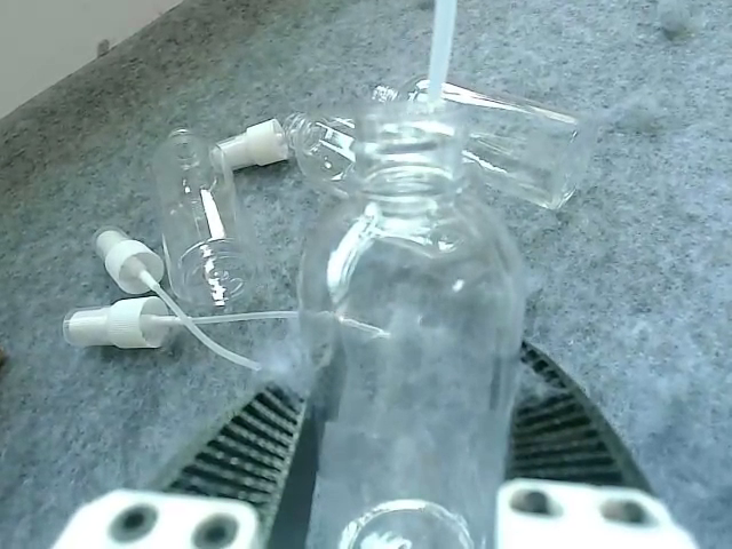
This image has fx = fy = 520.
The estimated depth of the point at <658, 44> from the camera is 29.4 cm.
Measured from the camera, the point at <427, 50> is 33.8 cm away.
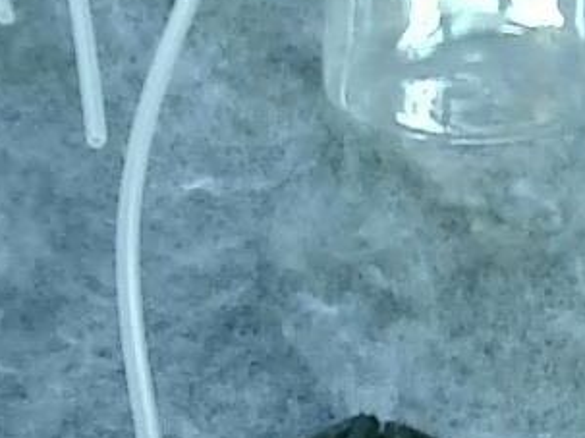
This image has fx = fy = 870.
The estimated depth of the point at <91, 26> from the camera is 15.6 cm.
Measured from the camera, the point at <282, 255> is 14.3 cm away.
